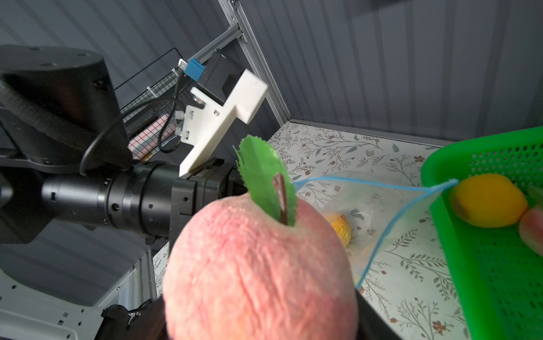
Next: the spot at pixel (x=51, y=104) or the spot at pixel (x=308, y=38), which is closer to the camera?

spot at pixel (x=51, y=104)

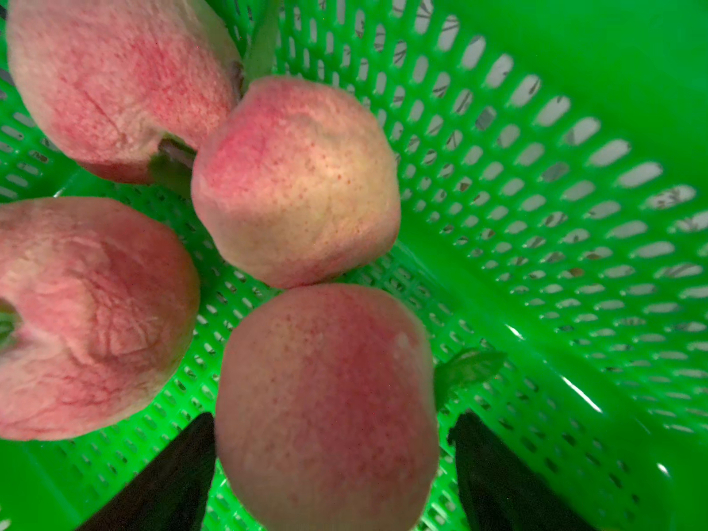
Next: the spot at pixel (x=444, y=303) or the pink peach near (x=326, y=405), which is closer to the camera?

pink peach near (x=326, y=405)

